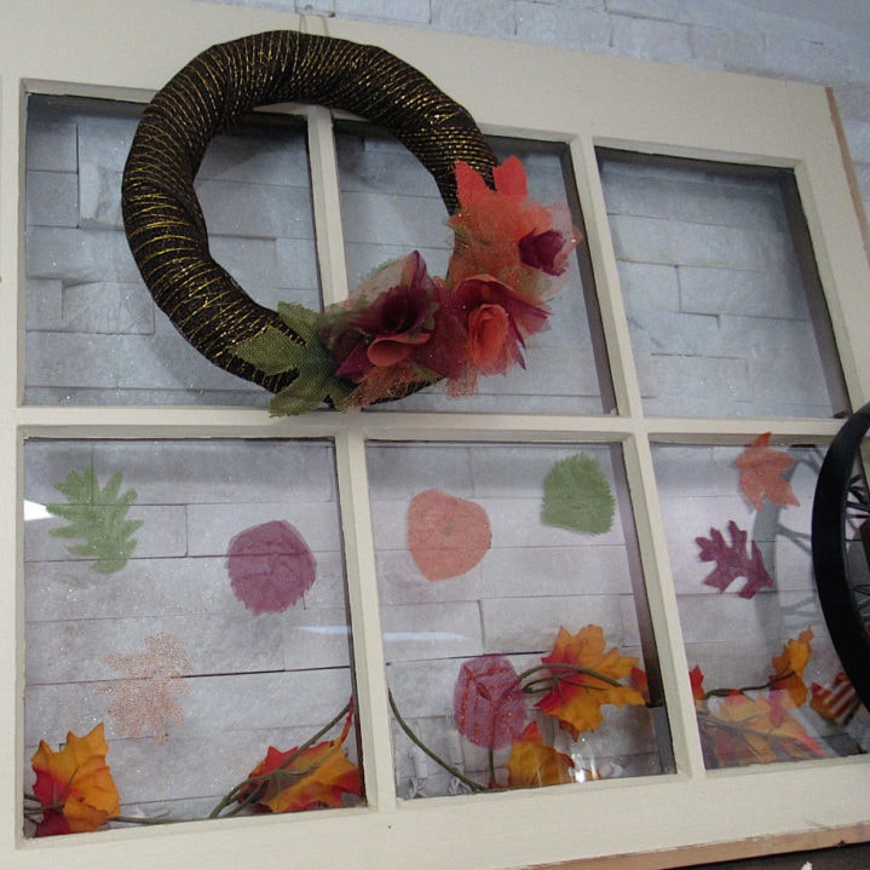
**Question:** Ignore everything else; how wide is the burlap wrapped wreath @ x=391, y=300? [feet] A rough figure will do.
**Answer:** 1 ft

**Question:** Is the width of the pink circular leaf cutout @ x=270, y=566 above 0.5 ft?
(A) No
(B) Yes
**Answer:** (A) No

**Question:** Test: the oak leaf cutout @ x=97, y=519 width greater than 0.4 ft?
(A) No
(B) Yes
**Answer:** (A) No

